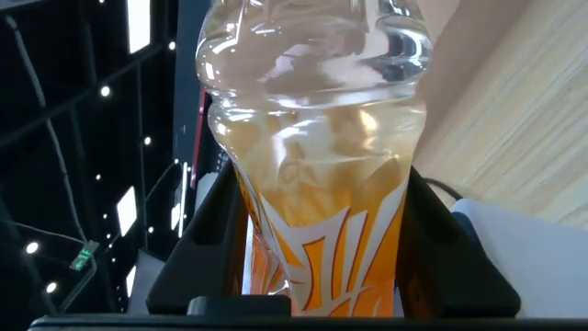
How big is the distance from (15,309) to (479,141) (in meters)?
3.70

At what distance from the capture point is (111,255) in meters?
3.51

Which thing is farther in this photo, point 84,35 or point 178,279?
point 84,35

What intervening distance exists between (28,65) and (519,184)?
289.8 cm

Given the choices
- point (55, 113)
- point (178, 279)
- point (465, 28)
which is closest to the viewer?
point (178, 279)

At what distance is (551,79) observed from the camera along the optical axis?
206 millimetres

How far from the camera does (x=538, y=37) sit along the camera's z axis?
9.07 inches

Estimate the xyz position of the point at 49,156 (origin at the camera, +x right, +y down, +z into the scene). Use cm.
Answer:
(-200.0, -7.5, 247.9)

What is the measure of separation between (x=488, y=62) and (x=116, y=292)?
4585 mm

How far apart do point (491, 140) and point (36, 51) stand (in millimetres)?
2880

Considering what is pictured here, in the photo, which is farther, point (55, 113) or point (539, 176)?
point (55, 113)

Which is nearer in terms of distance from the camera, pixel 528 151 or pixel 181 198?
pixel 528 151

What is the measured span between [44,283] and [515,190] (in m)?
3.72

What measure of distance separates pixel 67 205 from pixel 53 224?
0.19m

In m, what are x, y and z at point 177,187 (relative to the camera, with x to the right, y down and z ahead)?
(-1.613, 0.308, 4.302)

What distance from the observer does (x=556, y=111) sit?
195mm

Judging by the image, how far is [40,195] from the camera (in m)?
2.51

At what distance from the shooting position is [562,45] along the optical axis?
20.6 centimetres

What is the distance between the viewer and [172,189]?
168.18 inches

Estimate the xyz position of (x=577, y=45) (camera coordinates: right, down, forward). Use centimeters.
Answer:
(18.9, -7.9, 19.5)

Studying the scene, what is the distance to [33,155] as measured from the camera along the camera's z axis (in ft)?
7.74

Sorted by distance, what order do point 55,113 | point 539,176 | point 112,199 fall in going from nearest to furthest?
point 539,176, point 55,113, point 112,199

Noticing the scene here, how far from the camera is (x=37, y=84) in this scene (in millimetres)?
2230
